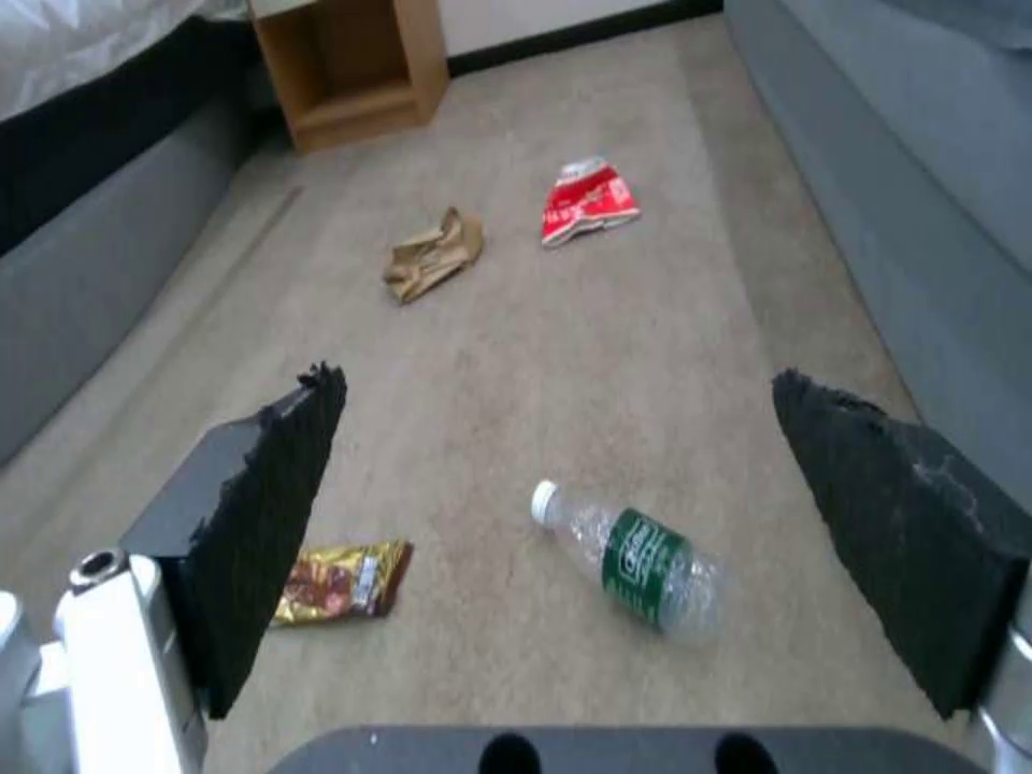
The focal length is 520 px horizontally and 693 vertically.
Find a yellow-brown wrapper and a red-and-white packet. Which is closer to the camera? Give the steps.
Yellow-brown wrapper: pixel (345, 582), depth ≈ 53.3 cm
Red-and-white packet: pixel (589, 197), depth ≈ 88.7 cm
Depths: 53.3 < 88.7
Closer to the camera: yellow-brown wrapper
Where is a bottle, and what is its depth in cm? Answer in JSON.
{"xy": [643, 562], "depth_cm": 41.8}
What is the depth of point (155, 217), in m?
1.12
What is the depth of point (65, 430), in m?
0.84
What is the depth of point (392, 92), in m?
1.42
